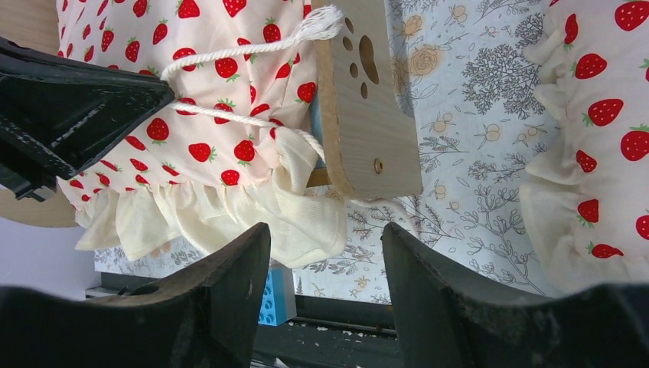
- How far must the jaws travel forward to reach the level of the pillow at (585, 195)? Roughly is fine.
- roughly 0.06 m
